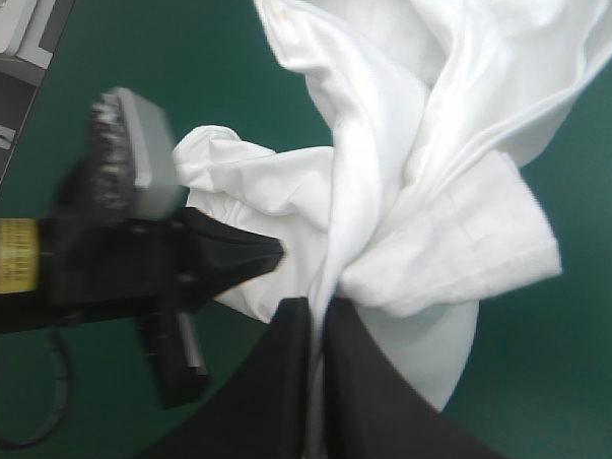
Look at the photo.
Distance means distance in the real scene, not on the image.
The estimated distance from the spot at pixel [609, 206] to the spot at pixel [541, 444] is 14.5 centimeters.
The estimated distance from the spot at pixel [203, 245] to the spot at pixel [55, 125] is 50.9 centimeters.
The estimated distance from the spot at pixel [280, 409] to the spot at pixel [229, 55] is 49.1 centimeters.
